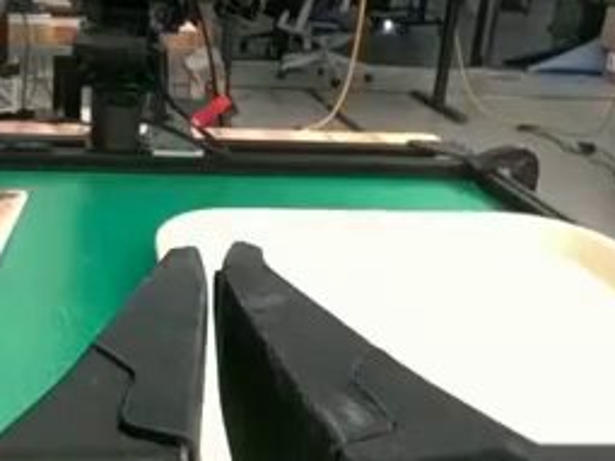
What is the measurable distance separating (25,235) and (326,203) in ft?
0.90

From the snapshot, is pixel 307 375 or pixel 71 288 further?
pixel 71 288

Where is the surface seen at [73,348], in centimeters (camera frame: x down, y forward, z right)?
(7.0, 45.1, -13.7)

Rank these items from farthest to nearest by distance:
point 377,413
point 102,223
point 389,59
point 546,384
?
1. point 389,59
2. point 102,223
3. point 546,384
4. point 377,413

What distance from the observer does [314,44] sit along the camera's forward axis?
4.71m

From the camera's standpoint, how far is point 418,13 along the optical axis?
4633 millimetres

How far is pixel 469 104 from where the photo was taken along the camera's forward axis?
469.2cm

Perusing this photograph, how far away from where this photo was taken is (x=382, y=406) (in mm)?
68

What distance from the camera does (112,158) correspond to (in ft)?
2.45

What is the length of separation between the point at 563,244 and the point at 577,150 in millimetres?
3706

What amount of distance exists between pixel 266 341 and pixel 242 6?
2.037 feet

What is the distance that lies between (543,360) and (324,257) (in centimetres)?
17.0

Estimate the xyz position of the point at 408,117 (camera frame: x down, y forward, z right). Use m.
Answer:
(-0.597, 4.217, 0.508)

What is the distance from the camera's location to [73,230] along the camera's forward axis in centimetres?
60.7

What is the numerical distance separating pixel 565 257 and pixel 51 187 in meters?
0.43

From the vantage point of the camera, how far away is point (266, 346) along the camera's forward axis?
3.07 inches

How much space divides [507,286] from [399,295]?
87 mm

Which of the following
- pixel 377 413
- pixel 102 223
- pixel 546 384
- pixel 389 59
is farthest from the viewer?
pixel 389 59

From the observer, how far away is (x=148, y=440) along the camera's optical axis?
2.34 inches

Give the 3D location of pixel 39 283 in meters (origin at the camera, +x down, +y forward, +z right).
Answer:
(0.037, 0.520, -0.183)

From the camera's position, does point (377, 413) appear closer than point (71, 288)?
Yes

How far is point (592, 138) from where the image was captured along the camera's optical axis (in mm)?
4393

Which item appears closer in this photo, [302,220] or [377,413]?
[377,413]
